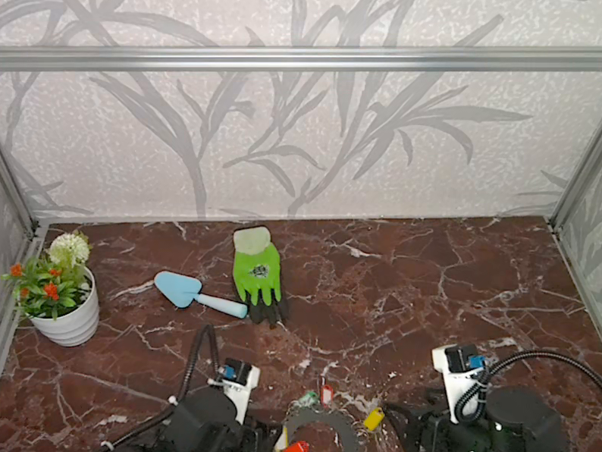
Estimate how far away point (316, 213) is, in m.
1.258
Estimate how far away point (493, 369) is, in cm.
66.1
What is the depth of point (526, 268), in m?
1.157
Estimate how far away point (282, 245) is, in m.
1.191
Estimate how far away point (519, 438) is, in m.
0.575
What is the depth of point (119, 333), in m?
1.052
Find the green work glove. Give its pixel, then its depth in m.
(257, 265), 1.136 m
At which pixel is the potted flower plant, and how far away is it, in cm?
(55, 291), 91.8 cm
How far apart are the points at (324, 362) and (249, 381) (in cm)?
29.6
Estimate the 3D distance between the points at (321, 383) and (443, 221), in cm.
49.1
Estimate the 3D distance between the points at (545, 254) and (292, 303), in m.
0.554
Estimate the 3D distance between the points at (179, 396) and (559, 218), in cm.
99.6
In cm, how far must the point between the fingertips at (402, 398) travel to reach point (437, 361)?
10.6
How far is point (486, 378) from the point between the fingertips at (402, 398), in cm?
14.8
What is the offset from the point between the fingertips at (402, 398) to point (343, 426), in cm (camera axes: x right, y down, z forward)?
-6.3, 8.0, 14.8
